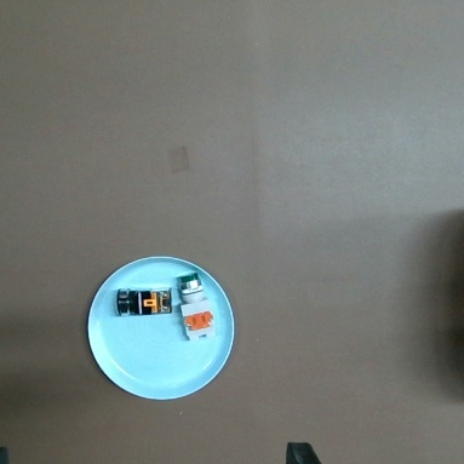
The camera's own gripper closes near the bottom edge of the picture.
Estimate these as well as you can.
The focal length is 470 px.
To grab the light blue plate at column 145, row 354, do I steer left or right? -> Left.
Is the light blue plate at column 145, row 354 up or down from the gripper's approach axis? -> Down.
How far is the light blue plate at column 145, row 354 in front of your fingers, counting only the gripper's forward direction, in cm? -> About 44.0 centimeters.
